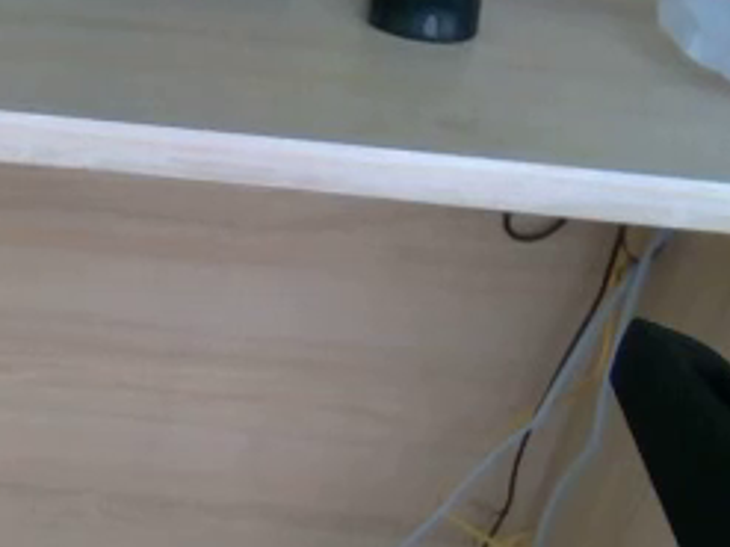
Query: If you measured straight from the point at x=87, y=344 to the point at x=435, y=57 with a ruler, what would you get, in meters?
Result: Around 0.547m.
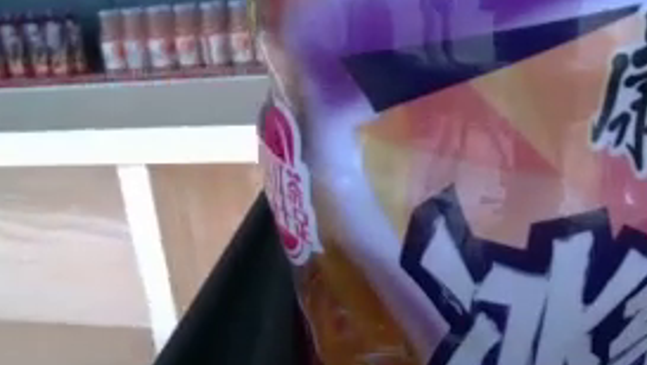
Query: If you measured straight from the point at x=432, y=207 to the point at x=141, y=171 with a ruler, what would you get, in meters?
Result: Around 0.324m.
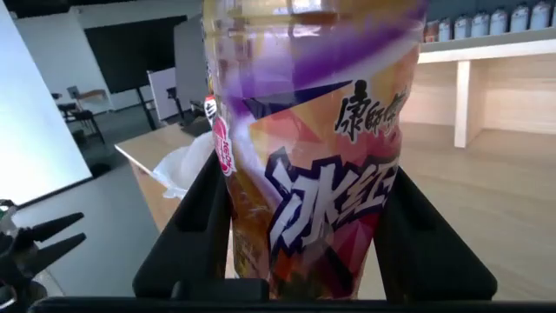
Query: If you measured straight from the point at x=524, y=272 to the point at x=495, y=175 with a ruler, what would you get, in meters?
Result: Around 0.174m.
